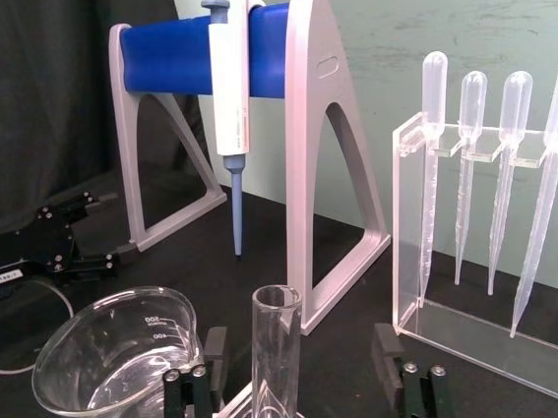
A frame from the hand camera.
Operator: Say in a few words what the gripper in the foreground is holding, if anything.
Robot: nothing, jaws are open
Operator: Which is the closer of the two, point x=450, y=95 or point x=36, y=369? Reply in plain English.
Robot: Going with point x=36, y=369.
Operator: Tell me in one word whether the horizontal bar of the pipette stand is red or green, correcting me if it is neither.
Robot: Blue
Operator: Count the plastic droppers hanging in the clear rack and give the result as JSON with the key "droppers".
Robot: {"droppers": 4}
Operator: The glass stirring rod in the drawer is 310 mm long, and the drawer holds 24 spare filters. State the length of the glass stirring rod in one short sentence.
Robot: The glass stirring rod is 310 mm long.
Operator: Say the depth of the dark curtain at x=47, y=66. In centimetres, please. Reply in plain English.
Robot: Maybe 71.4 centimeters.
